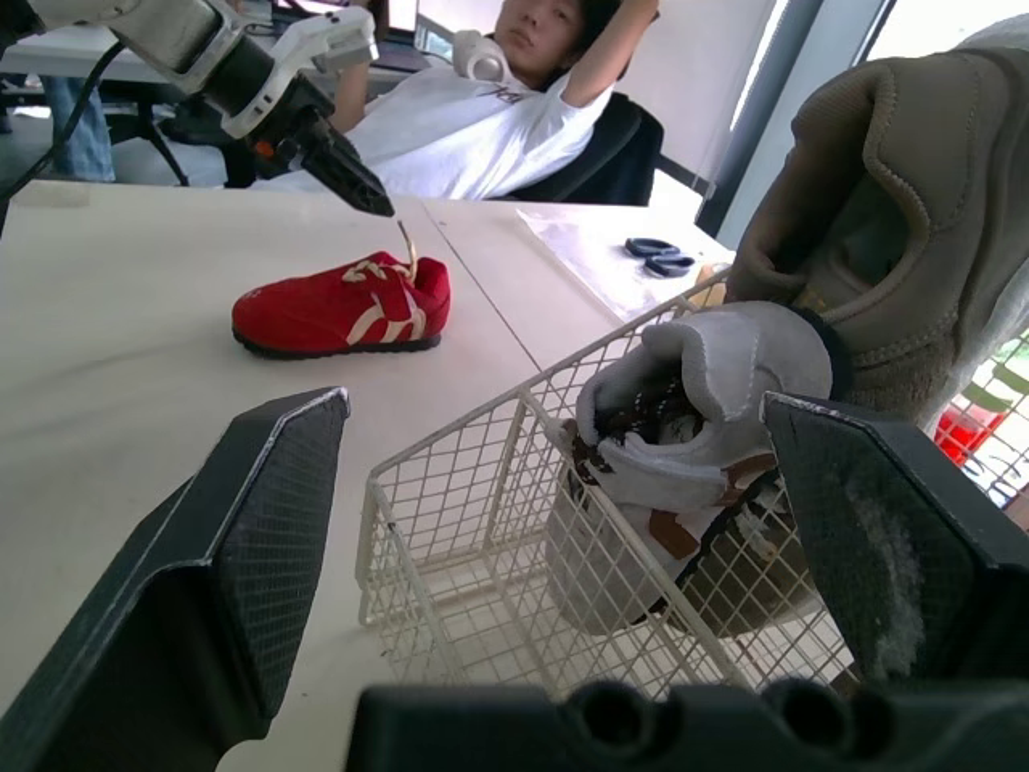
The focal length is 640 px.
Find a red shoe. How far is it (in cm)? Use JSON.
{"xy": [359, 306], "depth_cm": 46.2}
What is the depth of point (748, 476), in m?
0.197
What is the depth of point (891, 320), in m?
0.193
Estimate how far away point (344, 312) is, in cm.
45.9
